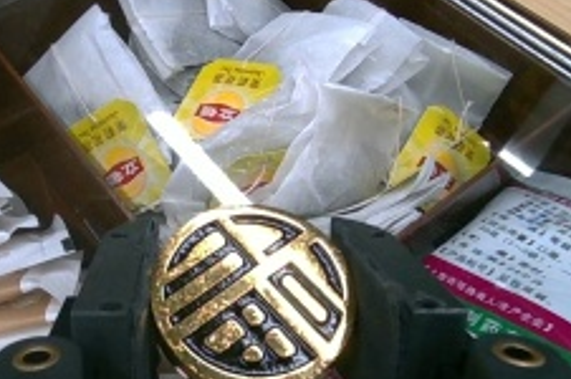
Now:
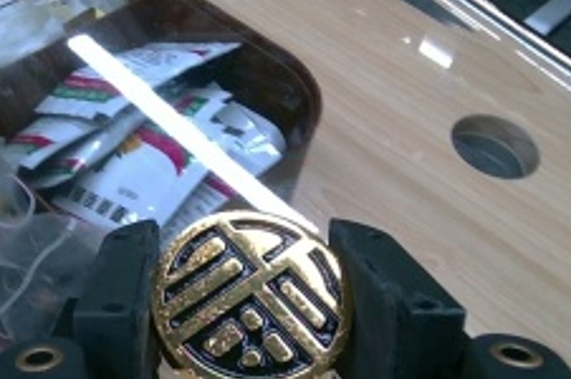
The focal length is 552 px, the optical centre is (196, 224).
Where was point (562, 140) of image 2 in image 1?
out of view
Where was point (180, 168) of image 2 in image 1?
out of view
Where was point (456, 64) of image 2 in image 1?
out of view
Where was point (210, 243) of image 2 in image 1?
moved
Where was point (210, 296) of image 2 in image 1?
moved
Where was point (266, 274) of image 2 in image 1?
moved
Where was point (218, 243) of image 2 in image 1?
moved
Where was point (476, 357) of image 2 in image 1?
on the gripper
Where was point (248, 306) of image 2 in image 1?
moved
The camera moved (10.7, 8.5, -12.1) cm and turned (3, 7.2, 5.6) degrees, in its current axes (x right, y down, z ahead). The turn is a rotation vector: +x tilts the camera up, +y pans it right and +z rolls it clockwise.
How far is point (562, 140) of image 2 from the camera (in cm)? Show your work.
Same point in image 1: out of view, so can't triangulate
Depth by eye ≈ 32.0 cm
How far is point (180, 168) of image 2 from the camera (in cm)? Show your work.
Same point in image 1: out of view, so can't triangulate
Depth by eye ≈ 22.4 cm
